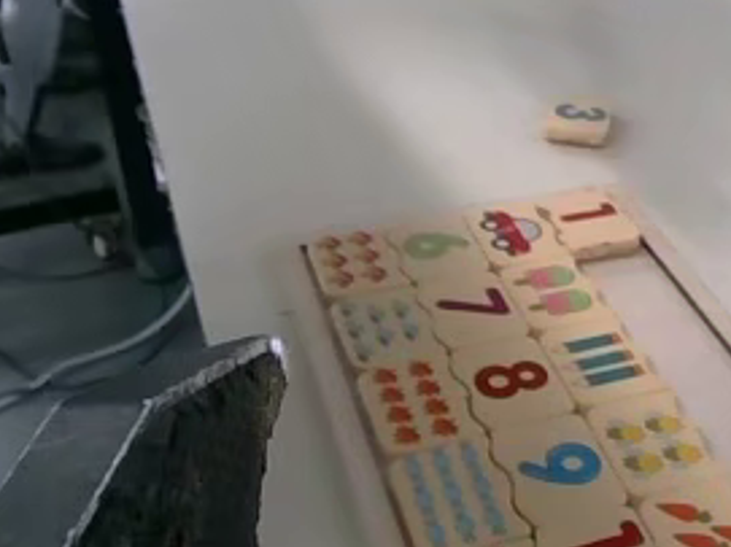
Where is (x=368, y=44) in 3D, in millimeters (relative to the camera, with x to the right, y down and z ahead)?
(2, -108, 503)

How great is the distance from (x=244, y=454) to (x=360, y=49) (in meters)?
0.420

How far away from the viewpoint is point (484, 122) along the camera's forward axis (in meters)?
0.434

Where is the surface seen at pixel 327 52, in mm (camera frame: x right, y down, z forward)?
(-16, -102, 497)

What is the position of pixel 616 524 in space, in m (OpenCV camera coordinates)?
(0.061, 0.061, 0.249)

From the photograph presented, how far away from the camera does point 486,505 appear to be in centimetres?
25.8

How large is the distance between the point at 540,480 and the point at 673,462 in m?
0.036

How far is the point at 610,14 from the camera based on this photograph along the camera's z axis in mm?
522

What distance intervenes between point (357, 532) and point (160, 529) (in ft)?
0.621

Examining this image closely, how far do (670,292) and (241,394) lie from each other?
10.05 inches

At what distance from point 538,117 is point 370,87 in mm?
77

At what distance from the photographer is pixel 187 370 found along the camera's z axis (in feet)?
0.288

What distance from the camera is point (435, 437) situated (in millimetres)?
278

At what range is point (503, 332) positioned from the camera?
312 millimetres

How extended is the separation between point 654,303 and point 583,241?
36 mm

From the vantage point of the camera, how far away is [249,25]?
527mm

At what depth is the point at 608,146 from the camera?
0.412 metres

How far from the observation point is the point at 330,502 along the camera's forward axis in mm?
269
